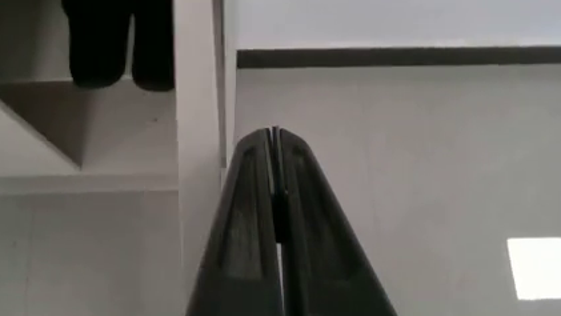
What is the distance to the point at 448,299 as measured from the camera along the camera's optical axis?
1.070 metres

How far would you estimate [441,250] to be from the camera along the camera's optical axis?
109.4 centimetres

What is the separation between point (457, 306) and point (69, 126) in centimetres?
97.3

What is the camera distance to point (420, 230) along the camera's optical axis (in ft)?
3.602

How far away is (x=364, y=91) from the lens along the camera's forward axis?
1.150 meters

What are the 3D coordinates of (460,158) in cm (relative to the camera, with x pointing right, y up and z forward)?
(45.3, -0.1, 114.5)

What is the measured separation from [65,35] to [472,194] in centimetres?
98.5

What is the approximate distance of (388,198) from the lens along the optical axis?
110.5 centimetres

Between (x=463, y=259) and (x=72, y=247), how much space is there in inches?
36.40

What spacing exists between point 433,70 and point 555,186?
0.422 meters

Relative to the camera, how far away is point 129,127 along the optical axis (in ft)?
2.824

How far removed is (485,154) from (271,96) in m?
0.566

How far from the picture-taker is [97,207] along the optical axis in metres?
0.946

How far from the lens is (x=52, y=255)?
0.914 meters

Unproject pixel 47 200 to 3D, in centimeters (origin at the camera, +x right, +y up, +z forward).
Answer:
(-52.9, -9.7, 93.3)

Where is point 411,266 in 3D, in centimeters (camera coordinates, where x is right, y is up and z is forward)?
(31.4, -26.3, 107.8)

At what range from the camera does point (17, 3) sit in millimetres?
618

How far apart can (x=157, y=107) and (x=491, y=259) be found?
2.863 feet
